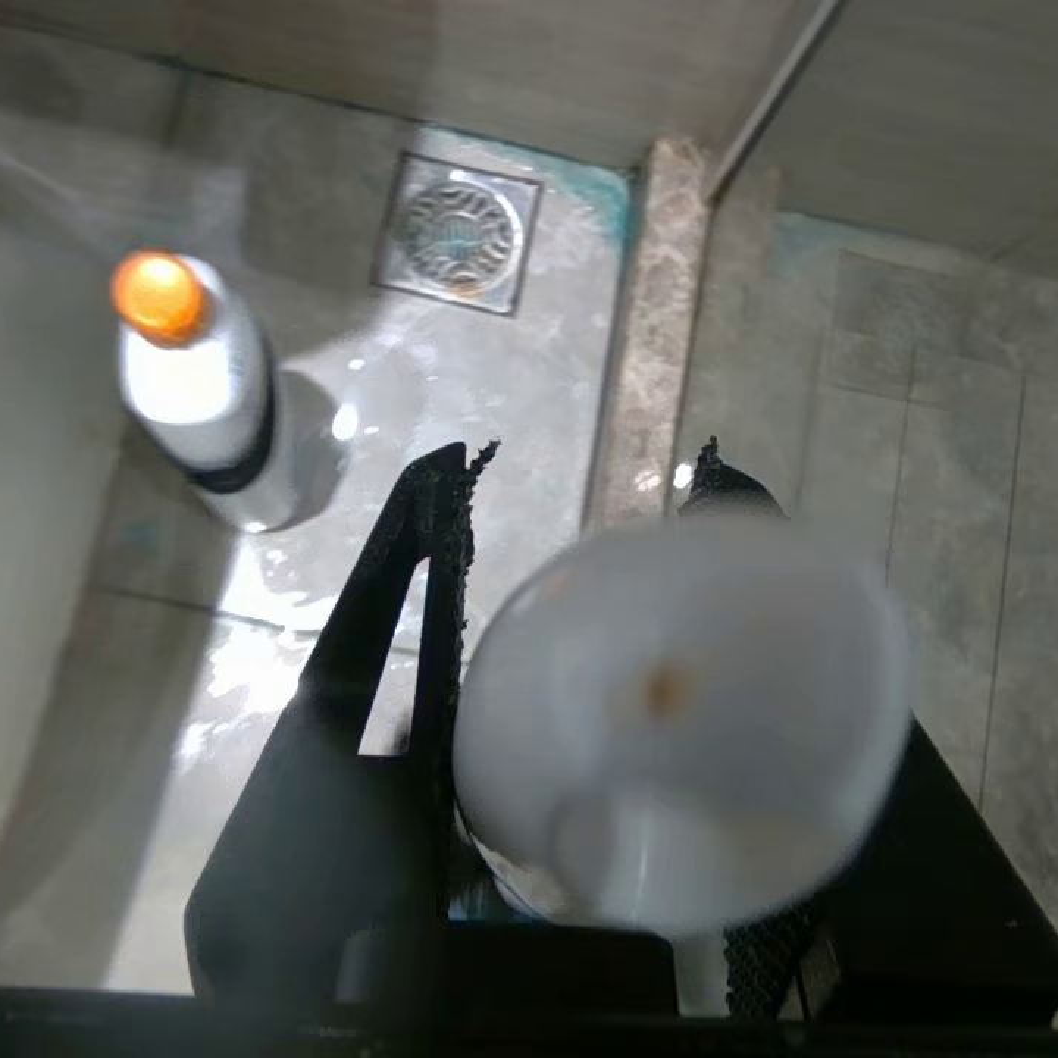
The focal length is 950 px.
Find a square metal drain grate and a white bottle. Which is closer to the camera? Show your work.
Square metal drain grate: at (462, 215), depth ≈ 67.6 cm
White bottle: at (194, 354), depth ≈ 38.6 cm
Depths: 38.6 < 67.6
Answer: white bottle
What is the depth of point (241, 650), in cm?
60.3
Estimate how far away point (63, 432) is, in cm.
59.5
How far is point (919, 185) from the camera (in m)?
0.635
